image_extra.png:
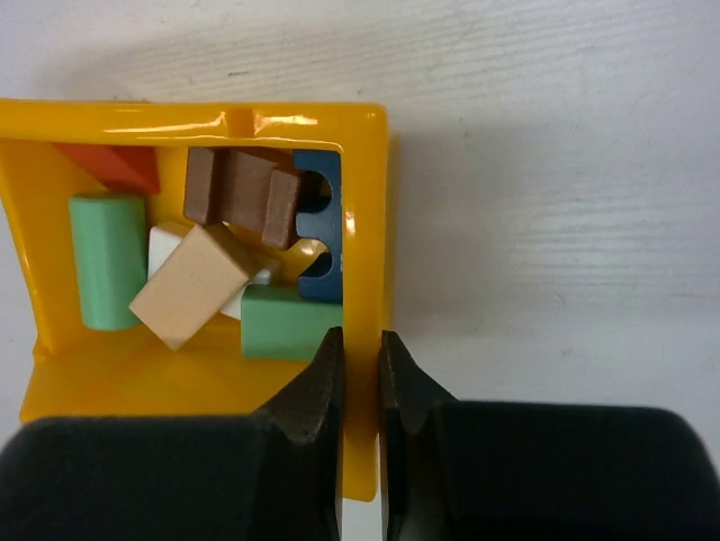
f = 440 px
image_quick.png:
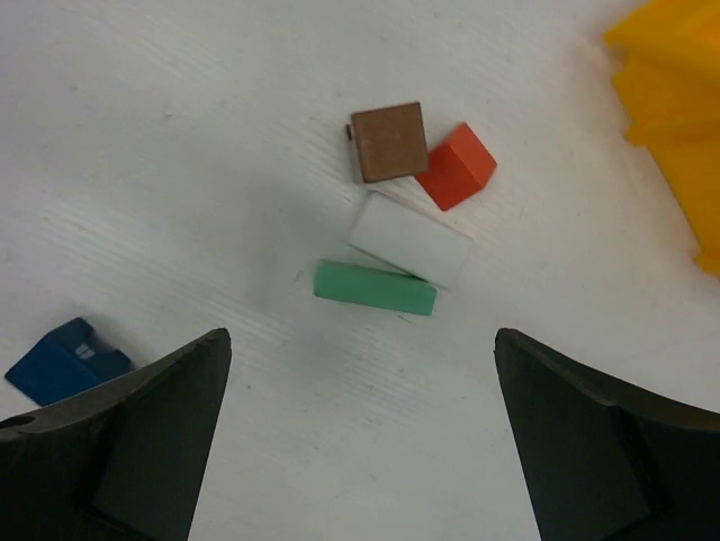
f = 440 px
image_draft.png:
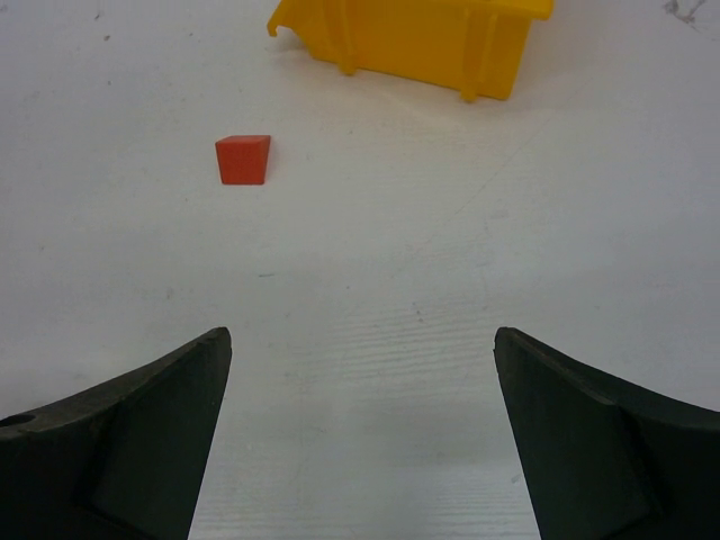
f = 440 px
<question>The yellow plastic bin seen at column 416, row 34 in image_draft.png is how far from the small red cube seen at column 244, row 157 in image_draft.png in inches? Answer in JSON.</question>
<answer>{"result_in": 5.3}</answer>
